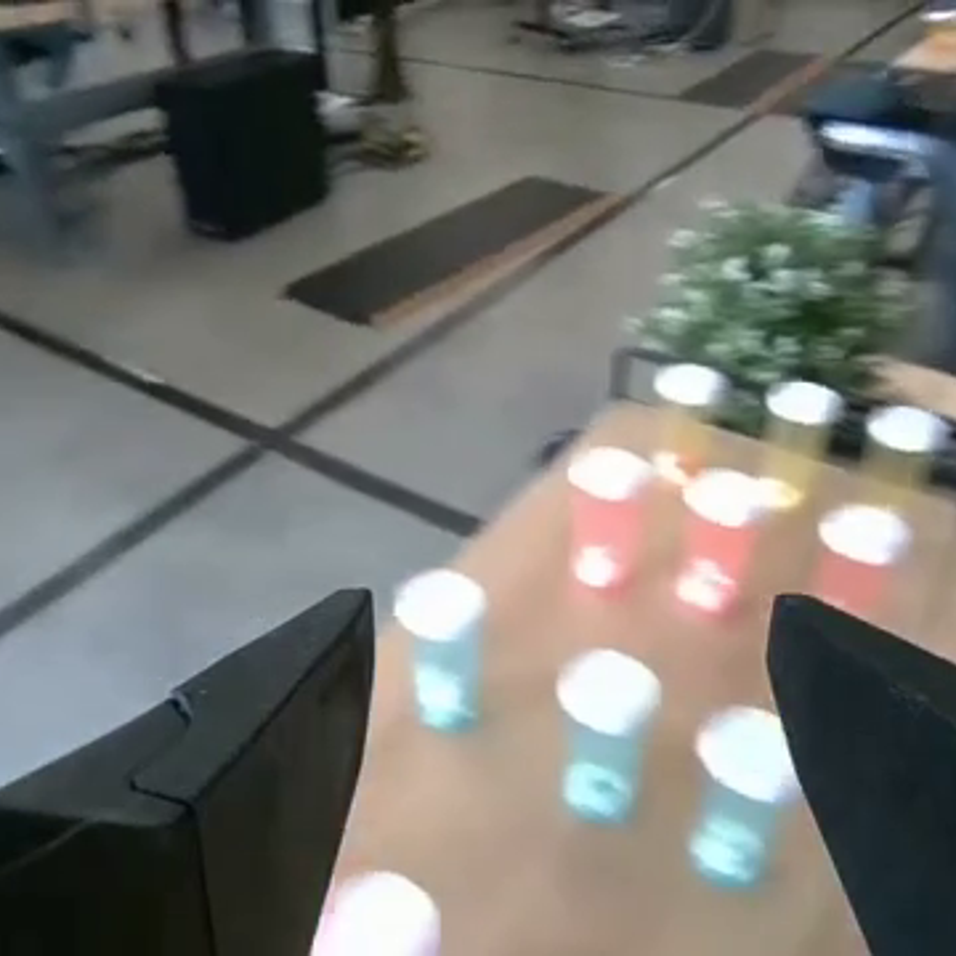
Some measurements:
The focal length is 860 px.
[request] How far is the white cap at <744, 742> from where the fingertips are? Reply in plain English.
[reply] Roughly 165 millimeters.
